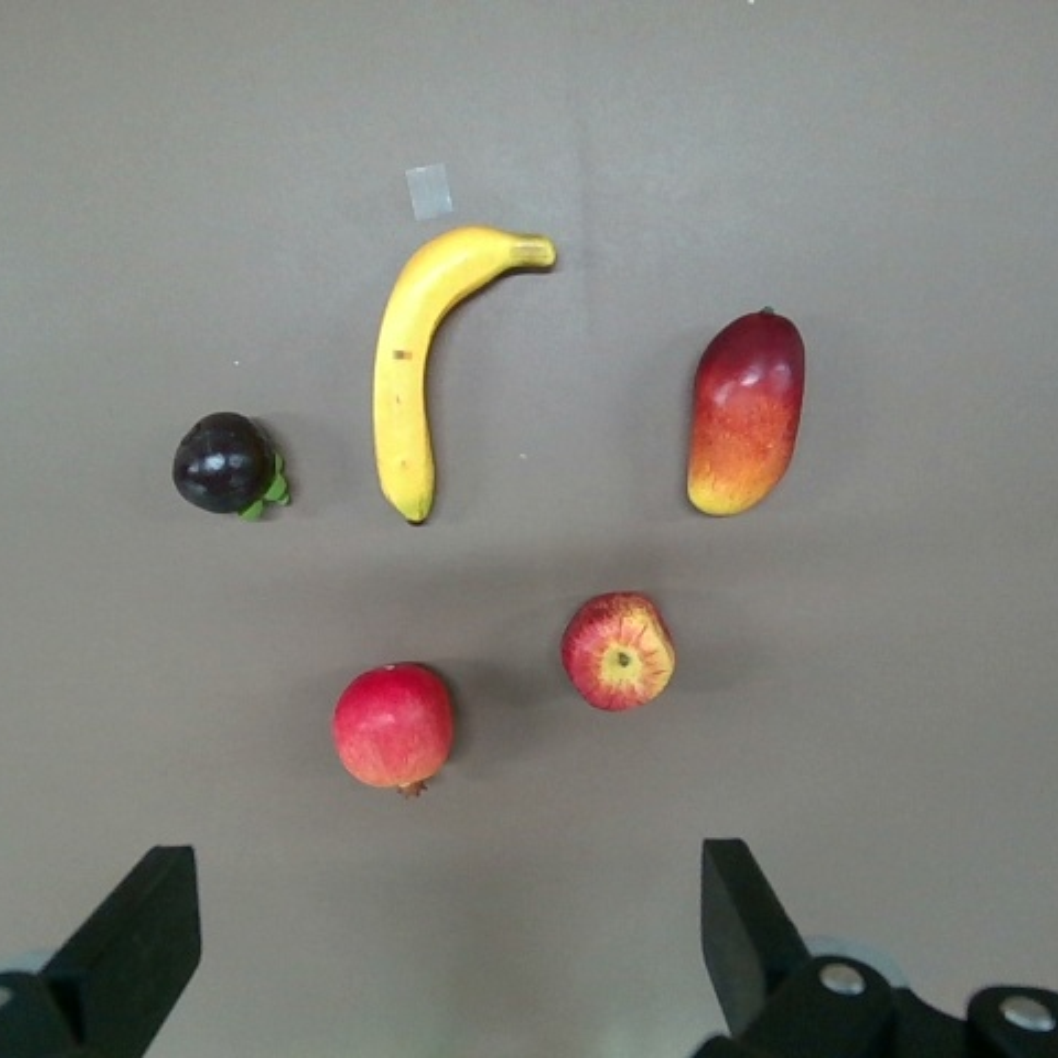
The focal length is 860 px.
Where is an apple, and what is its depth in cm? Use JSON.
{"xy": [618, 649], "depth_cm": 51.3}
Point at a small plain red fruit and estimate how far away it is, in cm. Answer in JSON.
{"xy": [393, 726], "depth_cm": 52.6}
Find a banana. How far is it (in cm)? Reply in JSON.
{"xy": [461, 258], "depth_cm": 49.9}
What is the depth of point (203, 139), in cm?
52.2
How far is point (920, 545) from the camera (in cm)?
54.7
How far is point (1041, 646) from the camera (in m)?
0.556
